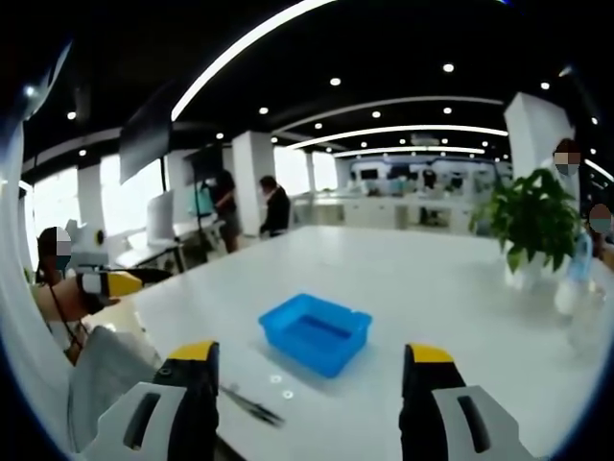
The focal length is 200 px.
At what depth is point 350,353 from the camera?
0.937ft

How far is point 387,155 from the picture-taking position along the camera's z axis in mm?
4671

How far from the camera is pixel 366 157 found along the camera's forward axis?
495.5 centimetres

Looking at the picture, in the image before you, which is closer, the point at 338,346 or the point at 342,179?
the point at 338,346

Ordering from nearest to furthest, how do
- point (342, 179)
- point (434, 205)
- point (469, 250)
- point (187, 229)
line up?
point (469, 250), point (187, 229), point (434, 205), point (342, 179)

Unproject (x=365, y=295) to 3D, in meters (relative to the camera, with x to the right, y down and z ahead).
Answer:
(0.138, 0.121, 0.482)

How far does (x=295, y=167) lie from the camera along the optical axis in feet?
16.172

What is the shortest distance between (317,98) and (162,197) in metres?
3.094

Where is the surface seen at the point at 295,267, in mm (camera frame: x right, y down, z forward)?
(-47, 73, 704)

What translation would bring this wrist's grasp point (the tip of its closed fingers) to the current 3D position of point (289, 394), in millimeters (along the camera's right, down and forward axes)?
(-33, 149, 109)

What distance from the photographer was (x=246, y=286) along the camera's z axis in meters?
0.589

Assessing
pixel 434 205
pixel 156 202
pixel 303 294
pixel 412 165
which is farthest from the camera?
pixel 412 165

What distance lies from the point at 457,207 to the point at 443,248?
1.910 m

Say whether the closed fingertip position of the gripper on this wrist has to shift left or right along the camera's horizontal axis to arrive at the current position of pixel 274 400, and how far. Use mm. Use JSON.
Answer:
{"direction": "left", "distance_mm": 53}

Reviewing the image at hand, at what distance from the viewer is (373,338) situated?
1.094 ft

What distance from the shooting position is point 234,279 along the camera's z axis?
649 millimetres

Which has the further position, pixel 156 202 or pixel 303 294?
pixel 156 202

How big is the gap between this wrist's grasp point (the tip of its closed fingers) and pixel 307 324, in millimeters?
284

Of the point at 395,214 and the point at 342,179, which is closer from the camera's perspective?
the point at 395,214

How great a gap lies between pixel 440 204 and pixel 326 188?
323.0 centimetres

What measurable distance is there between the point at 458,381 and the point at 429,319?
0.343 metres

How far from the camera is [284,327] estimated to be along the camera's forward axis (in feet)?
1.262

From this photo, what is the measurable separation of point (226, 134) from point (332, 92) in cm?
239.3

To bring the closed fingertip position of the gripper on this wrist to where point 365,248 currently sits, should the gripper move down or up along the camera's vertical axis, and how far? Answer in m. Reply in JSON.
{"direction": "up", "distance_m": 0.054}

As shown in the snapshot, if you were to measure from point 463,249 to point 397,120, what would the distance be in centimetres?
420.3

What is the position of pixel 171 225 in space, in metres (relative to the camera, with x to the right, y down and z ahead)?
(-0.591, -0.091, 0.722)

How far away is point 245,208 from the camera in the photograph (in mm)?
4197
